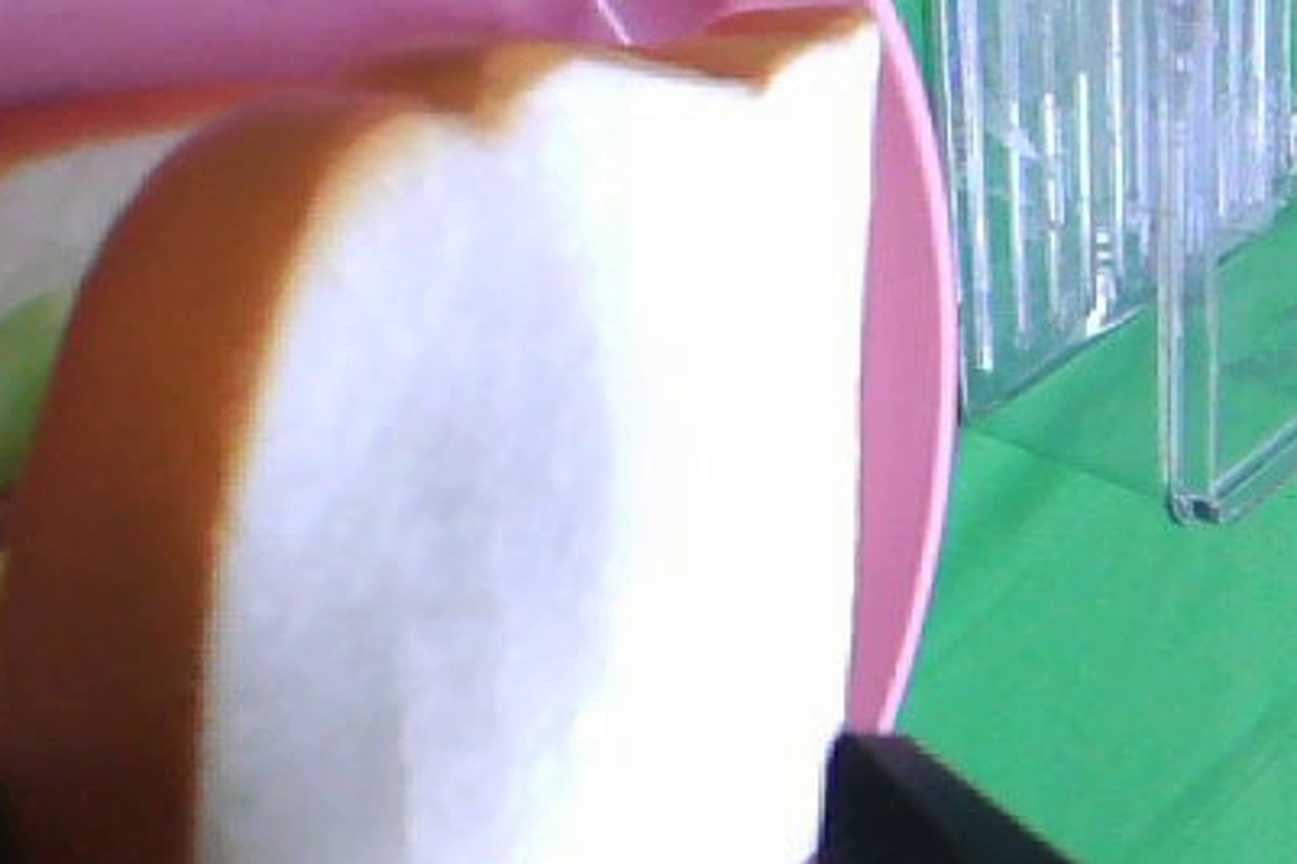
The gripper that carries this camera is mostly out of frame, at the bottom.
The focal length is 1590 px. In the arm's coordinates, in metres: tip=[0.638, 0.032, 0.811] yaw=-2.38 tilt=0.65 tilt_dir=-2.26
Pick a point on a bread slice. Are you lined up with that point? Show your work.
Bread slice: pixel (418, 652)
Where the gripper would land if it went straight down: (416, 854)
Error right in the picture ≈ 0.000 m
Error up in the picture ≈ 0.017 m
Picture right, in the arm's axes = (cos(yaw), sin(yaw)) = (cos(-2.38), sin(-2.38)) = (-0.724, -0.690)
Picture up, in the arm's axes = (-sin(yaw), cos(yaw)) = (0.690, -0.724)
Move = error right × picture right + error up × picture up = 0.000 × (-0.724, -0.690) + 0.017 × (0.690, -0.724) = (0.012, -0.012) m
Target = tip + move = (0.638, 0.032) + (0.012, -0.012) = (0.650, 0.020) m
Length of the move = √(0.012² + (-0.012)²) = 0.017 m
Lined up (within 0.02 m)? 0.017 < 0.02, so yes
